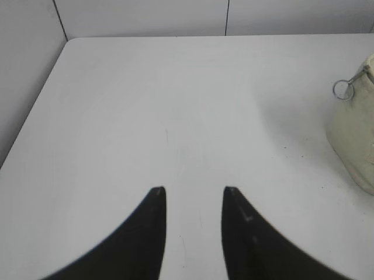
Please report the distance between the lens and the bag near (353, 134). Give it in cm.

39.3 centimetres.

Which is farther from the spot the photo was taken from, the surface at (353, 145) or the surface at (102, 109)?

The surface at (102, 109).

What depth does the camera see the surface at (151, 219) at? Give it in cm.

8.9 centimetres.

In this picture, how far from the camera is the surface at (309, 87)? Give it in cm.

56.3 centimetres.

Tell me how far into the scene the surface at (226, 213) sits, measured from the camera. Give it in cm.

10.7 centimetres.

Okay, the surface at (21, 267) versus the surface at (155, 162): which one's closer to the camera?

The surface at (21, 267).

